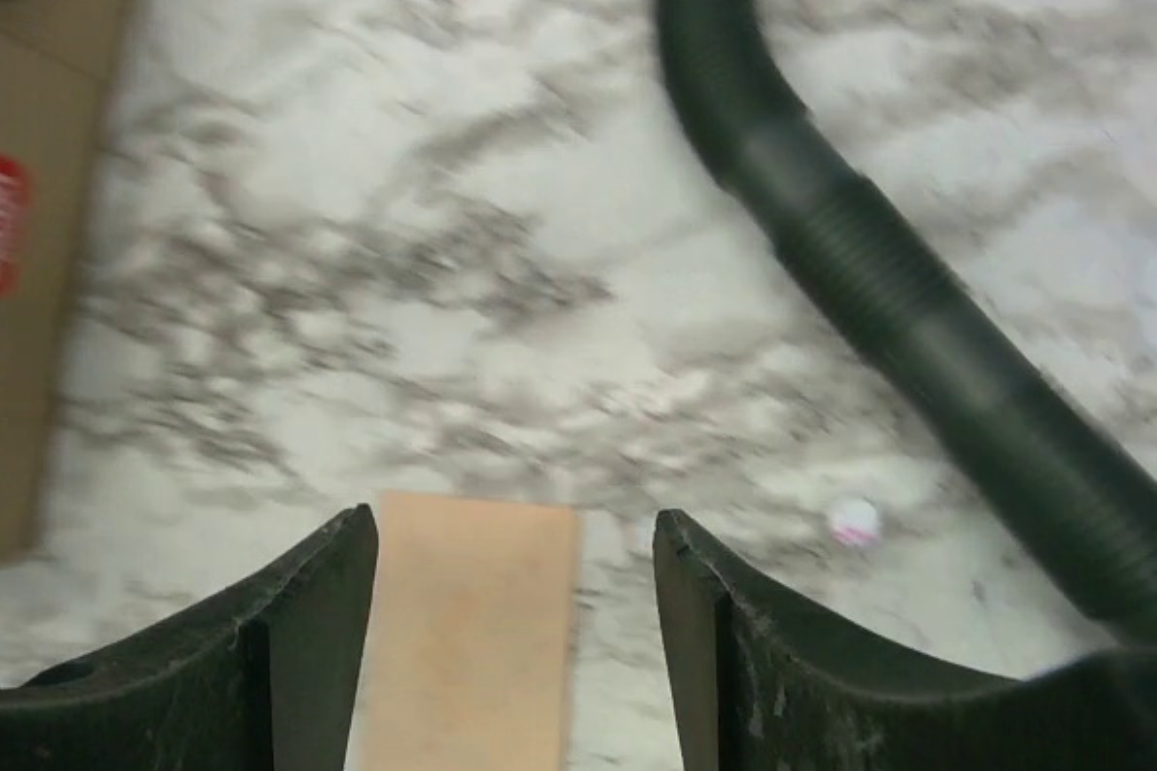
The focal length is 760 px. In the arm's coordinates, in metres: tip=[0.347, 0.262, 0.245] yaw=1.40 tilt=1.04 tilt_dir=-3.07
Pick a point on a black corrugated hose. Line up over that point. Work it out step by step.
Black corrugated hose: pixel (1060, 482)
Going straight down, the gripper lands at: (714, 526)
Error right in the image ≈ 0.125 m
Error up in the image ≈ 0.012 m
Image right, in the arm's axes = (cos(yaw), sin(yaw)) = (cos(1.40), sin(1.40)) = (0.170, 0.985)
Image up, in the arm's axes = (-sin(yaw), cos(yaw)) = (-0.985, 0.170)
Move = error right × image right + error up × image up = 0.125 × (0.170, 0.985) + 0.012 × (-0.985, 0.170) = (0.009, 0.125) m
Goal = tip + move = (0.347, 0.262) + (0.009, 0.125) = (0.356, 0.387) m
Distance to move = √(0.009² + 0.125²) = 0.125 m
Lined up to begin with (within 0.02 m)? 0.125 ≥ 0.02, so no
